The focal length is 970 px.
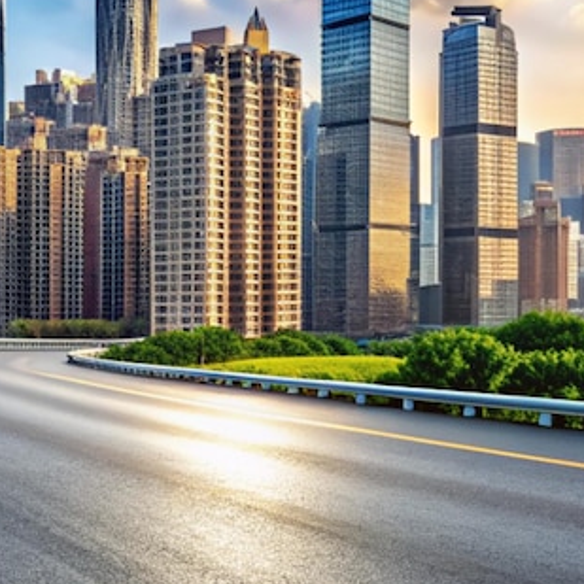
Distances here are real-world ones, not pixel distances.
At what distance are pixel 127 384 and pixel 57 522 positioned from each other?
596 inches

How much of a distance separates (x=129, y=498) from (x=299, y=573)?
8.53 feet

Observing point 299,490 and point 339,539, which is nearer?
point 339,539

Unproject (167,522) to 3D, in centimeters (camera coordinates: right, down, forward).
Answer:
(-93, 170, 722)

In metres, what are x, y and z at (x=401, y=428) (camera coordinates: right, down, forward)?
(1.47, 1.85, 13.64)

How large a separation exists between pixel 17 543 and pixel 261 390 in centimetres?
1446

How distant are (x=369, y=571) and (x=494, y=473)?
409cm

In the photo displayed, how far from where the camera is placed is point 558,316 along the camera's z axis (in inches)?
1803

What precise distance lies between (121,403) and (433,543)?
36.2ft

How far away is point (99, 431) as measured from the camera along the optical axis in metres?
12.7

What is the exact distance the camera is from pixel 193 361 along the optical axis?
4598 centimetres

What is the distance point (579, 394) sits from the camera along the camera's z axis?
21880 mm

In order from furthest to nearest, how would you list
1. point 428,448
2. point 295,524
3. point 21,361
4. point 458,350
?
point 21,361 > point 458,350 > point 428,448 > point 295,524

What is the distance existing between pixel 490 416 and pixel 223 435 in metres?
5.01

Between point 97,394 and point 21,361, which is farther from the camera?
point 21,361

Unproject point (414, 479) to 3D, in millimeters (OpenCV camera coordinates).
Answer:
(1129, 1749, 9394)

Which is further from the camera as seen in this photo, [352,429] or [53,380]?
[53,380]

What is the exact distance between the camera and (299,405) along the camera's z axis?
17.2 m

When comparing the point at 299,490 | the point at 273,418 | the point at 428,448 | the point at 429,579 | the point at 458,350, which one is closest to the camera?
the point at 429,579

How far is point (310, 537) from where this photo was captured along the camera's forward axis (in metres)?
6.87

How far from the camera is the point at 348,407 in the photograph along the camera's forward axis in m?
16.7

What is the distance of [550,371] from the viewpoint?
23493 mm

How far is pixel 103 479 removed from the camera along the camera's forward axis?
903cm
